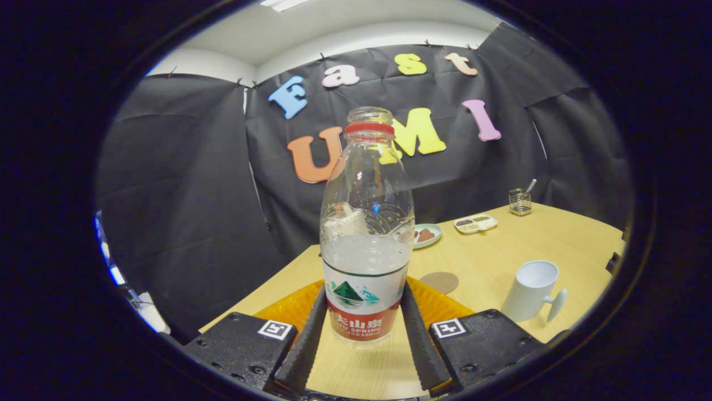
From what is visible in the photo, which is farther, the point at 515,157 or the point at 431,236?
the point at 515,157

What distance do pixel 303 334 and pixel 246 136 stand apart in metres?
1.224

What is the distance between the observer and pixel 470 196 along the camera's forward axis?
81.5 cm

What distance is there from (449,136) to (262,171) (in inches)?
41.37

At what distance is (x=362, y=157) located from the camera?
0.102 m

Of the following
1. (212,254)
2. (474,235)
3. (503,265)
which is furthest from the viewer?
(212,254)

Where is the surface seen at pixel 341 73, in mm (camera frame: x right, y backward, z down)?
(-103, -891, -921)

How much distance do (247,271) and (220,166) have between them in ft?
2.142

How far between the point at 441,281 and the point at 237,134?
1.264 m

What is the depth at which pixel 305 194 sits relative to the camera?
958 mm

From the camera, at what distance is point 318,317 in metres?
0.091

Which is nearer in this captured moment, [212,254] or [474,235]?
[474,235]

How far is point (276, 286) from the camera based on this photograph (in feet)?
1.556

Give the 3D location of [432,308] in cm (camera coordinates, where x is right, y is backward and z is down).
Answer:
(4.7, -8.8, 7.7)

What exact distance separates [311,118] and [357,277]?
1052 mm

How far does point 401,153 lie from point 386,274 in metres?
0.849

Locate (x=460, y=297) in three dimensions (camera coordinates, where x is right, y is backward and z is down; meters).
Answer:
(0.209, -0.275, 0.219)

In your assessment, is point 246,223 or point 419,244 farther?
point 246,223

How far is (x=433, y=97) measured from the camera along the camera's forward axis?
816 millimetres

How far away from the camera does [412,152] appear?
850 mm

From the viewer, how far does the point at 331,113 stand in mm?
913

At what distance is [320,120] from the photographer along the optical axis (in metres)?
0.924

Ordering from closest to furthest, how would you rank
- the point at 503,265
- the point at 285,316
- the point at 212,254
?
the point at 285,316, the point at 503,265, the point at 212,254
